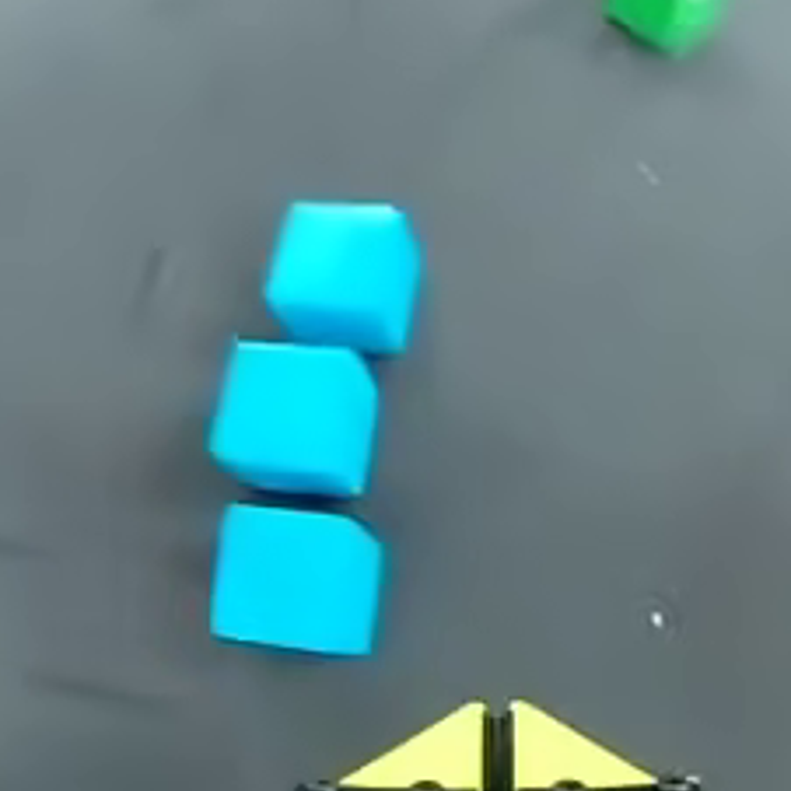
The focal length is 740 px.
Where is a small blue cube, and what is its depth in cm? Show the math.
Pixel: (295, 572)
Edge pixels: (289, 650), (305, 511)
Apparent span = √((305 - 289)² + (650 - 511)²) = 140 px
True span ≈ 3.1 cm
Depth = focal length × true span / apparent span = 740 × 3.1 / 140 = 16.4 cm
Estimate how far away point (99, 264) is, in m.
0.217
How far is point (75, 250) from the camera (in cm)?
22.0
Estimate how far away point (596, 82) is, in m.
0.234
